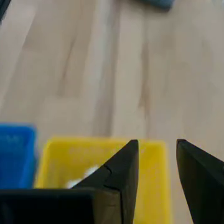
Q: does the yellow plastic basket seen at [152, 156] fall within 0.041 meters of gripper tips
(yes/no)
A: no
